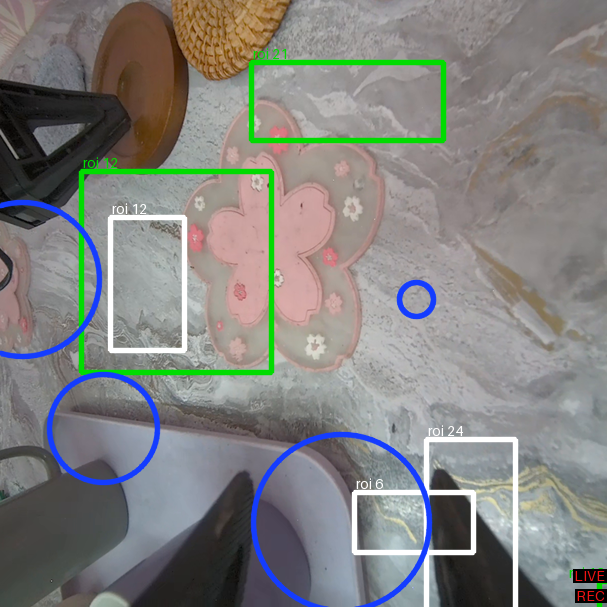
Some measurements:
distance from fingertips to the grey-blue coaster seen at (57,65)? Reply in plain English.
The grey-blue coaster seen at (57,65) sits 16.6 inches from the gripper's fingertips.
